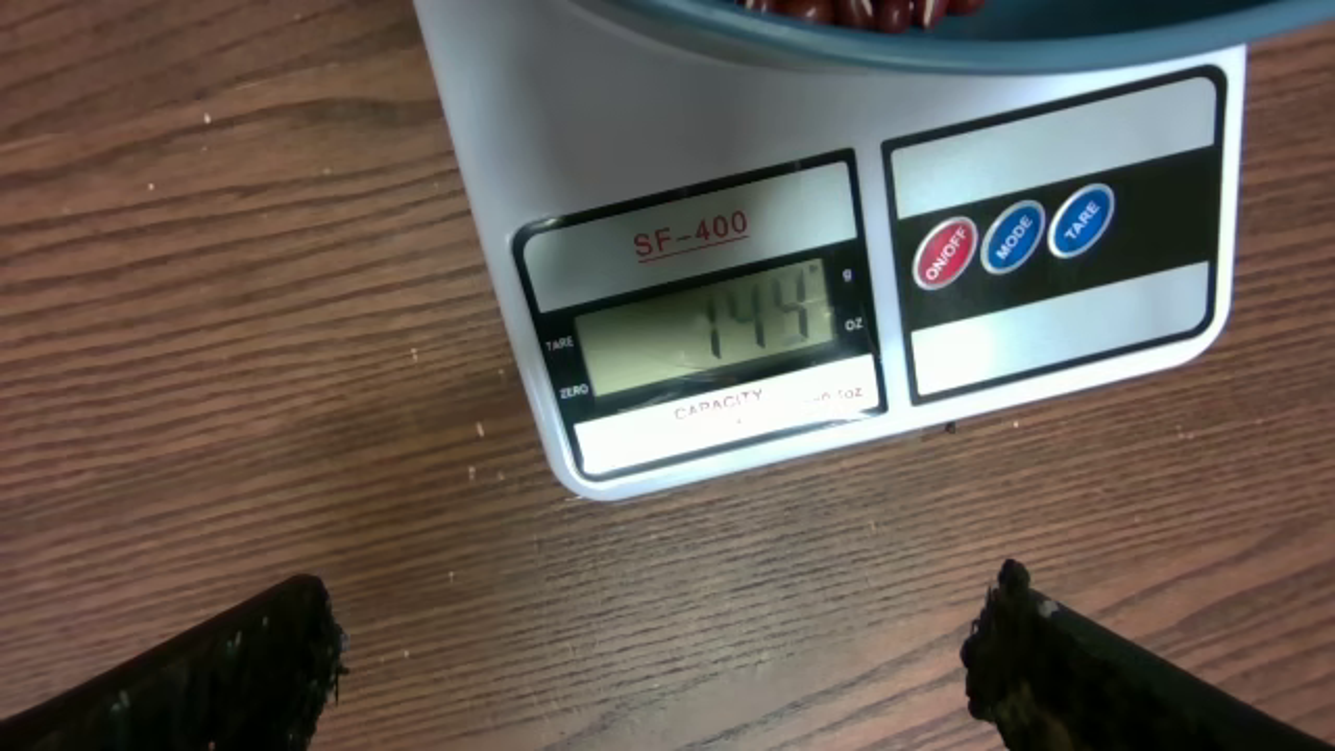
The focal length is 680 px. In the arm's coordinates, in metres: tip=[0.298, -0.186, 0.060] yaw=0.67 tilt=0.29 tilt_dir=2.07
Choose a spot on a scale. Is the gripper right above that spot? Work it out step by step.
Scale: at (872, 293)
Spot straight below the gripper: (652, 490)
Error right in the image ≈ 0.045 m
Error up in the image ≈ 0.044 m
Image right, in the arm's axes = (cos(yaw), sin(yaw)) = (cos(0.67), sin(0.67)) = (0.784, 0.621)
Image up, in the arm's axes = (-sin(yaw), cos(yaw)) = (-0.621, 0.784)
Move = error right × image right + error up × image up = 0.045 × (0.784, 0.621) + 0.044 × (-0.621, 0.784) = (0.008, 0.062) m
Goal = tip + move = (0.298, -0.186) + (0.008, 0.062) = (0.306, -0.124) m
Distance to move = √(0.008² + 0.062²) = 0.063 m
Lined up (within 0.02 m)? 0.063 ≥ 0.02, so no
